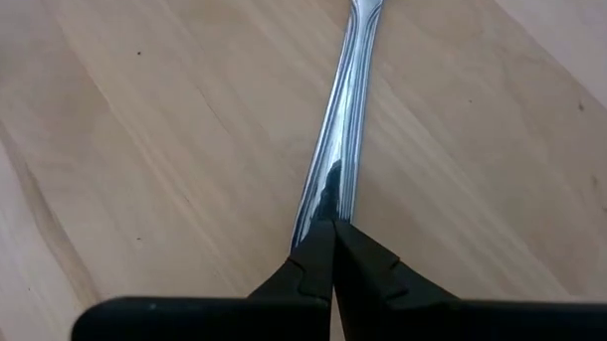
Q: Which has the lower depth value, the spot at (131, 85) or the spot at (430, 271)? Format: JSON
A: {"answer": "spot at (430, 271)"}
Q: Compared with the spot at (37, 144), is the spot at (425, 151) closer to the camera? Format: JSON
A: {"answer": true}
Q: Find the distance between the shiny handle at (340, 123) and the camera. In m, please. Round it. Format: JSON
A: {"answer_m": 0.11}
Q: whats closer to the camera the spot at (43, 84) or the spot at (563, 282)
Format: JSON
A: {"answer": "spot at (563, 282)"}
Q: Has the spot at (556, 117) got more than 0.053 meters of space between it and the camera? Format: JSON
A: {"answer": true}
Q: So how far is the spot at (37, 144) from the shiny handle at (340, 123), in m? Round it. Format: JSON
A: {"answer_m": 0.12}
